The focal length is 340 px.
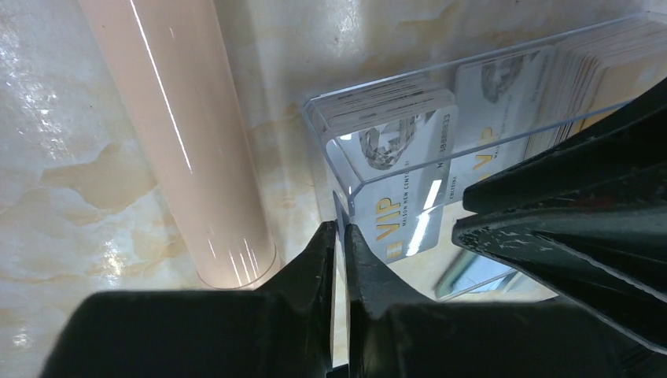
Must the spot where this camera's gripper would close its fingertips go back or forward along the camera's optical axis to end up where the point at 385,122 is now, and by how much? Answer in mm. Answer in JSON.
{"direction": "back", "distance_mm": 24}

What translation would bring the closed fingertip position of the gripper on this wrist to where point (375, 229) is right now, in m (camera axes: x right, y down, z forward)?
(0.017, -0.001, 0.009)

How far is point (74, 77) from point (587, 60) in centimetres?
20.8

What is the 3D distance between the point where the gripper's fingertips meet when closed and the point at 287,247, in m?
0.06

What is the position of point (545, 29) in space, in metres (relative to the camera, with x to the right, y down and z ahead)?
(0.102, -0.078, 0.165)

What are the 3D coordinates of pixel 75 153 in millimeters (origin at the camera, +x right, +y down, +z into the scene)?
(-99, -13, 126)

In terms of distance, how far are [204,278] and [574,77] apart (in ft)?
0.64

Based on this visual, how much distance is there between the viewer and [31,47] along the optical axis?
103 mm

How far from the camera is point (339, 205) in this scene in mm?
147

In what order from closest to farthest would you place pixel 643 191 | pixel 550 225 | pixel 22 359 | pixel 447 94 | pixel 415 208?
pixel 643 191
pixel 550 225
pixel 447 94
pixel 415 208
pixel 22 359

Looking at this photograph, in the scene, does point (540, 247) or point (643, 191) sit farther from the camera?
point (540, 247)

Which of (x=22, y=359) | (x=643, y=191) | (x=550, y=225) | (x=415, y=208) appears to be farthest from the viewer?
(x=22, y=359)

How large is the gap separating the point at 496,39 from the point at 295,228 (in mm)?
139

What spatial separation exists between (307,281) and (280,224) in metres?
0.10

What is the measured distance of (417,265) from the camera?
259 mm

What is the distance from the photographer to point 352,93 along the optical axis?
0.15m

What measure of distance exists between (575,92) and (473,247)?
94mm

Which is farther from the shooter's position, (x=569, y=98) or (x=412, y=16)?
(x=569, y=98)

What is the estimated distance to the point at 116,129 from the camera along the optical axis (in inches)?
4.95

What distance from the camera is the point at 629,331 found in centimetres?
11.4

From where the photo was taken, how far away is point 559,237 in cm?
11.7

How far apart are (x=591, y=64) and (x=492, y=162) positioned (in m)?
0.07

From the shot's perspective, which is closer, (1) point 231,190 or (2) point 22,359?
(1) point 231,190

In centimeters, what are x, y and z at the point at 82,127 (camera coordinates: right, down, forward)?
(-9.3, -2.2, 12.1)

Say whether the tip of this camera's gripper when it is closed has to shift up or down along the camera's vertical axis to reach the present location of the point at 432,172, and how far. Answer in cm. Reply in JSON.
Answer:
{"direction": "up", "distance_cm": 2.6}

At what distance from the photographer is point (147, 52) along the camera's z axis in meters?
0.09

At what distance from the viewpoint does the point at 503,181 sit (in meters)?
0.15
